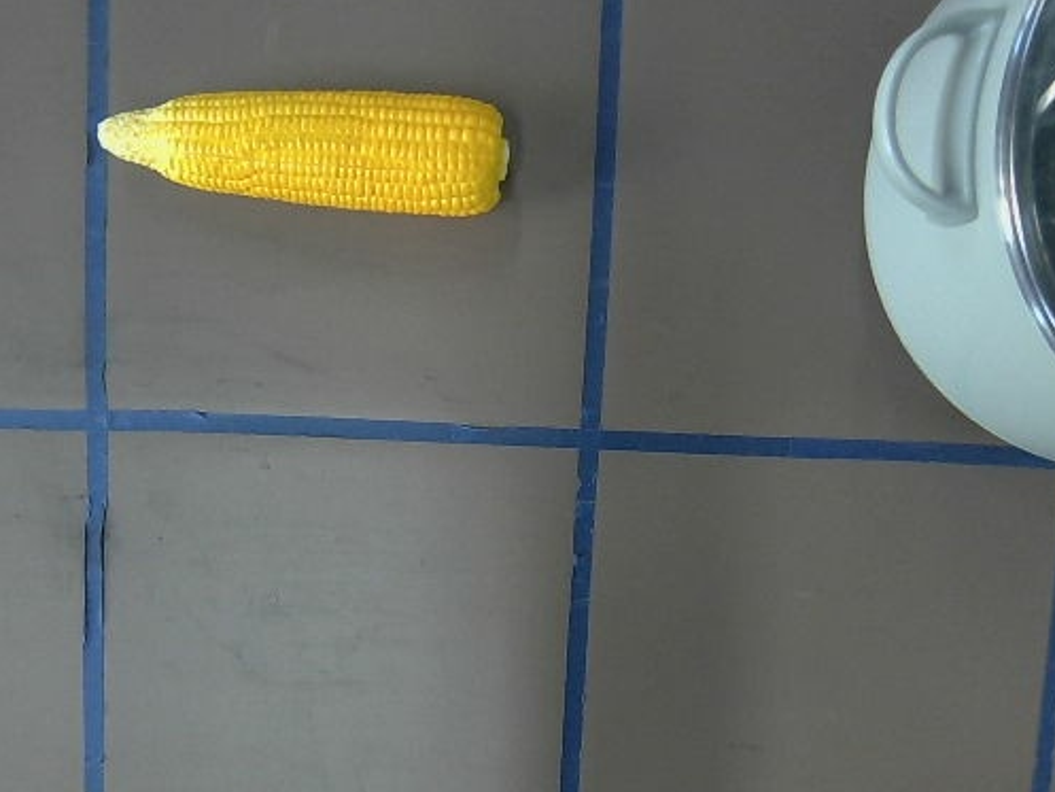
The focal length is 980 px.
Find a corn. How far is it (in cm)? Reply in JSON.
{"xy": [332, 149], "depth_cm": 42.0}
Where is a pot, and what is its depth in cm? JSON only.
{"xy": [1007, 194], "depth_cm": 33.0}
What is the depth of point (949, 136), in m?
0.351
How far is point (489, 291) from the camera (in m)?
0.469
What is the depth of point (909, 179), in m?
0.345
